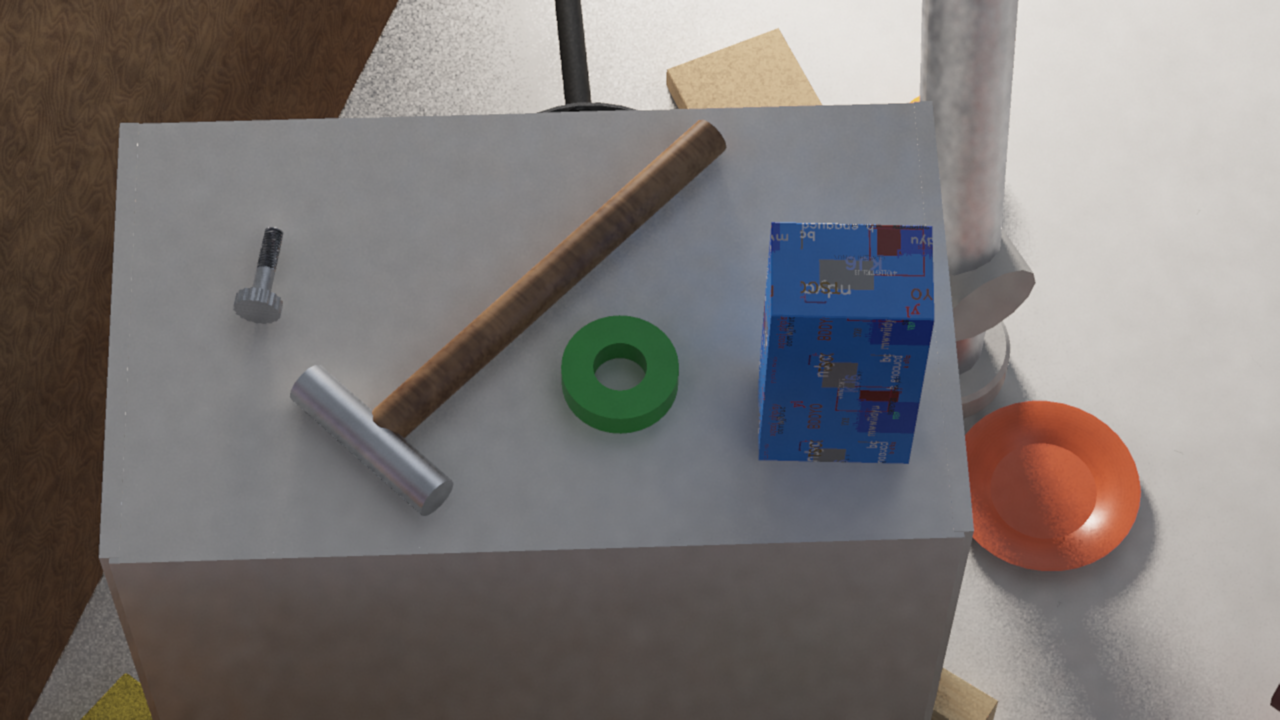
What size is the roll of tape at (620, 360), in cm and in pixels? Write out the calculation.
True size ≈ 7.4 cm
Endpoints: (620, 315), (620, 433)
Apparent size = 433 - 315 = 118 px
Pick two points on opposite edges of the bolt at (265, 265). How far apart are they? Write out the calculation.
True size ≈ 6.1 cm
Endpoints: (254, 322), (273, 227)
Apparent size = √((273 - 254)² + (322 - 227)²) = 97 px
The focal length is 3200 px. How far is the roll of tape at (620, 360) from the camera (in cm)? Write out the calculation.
Depth = focal length · true size / apparent size = 3200 · 7.4 / 118 = 200.7 cm
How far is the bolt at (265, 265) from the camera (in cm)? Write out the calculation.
Depth = focal length · true size / apparent size = 3200 · 6.1 / 97 = 201.2 cm
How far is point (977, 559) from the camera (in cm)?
250.2
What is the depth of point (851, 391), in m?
1.808
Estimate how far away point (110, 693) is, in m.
2.407
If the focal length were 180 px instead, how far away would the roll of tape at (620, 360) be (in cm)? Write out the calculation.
Depth = focal length · true size / apparent size = 180 · 7.4 / 118 = 11.3 cm
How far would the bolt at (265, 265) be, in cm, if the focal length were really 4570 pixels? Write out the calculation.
Depth = focal length · true size / apparent size = 4570 · 6.1 / 97 = 287.4 cm
